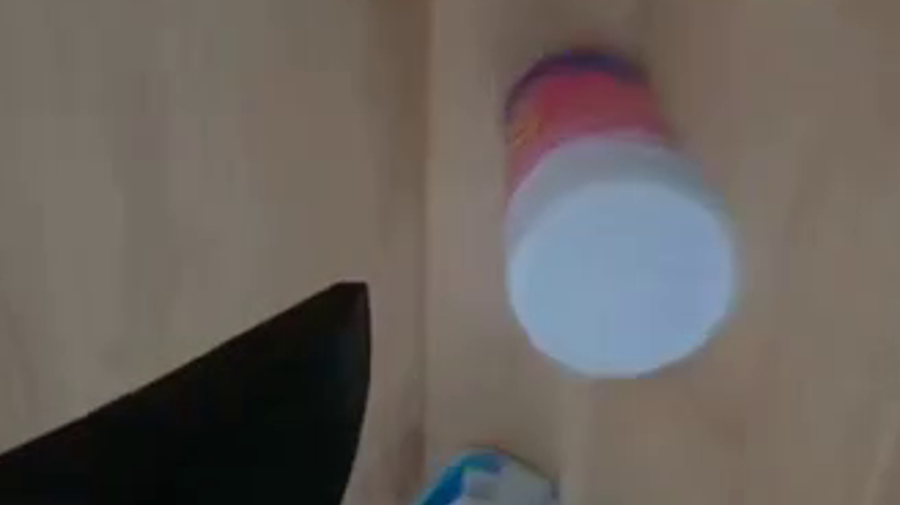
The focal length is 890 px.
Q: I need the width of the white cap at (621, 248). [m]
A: Somewhere near 0.037 meters.
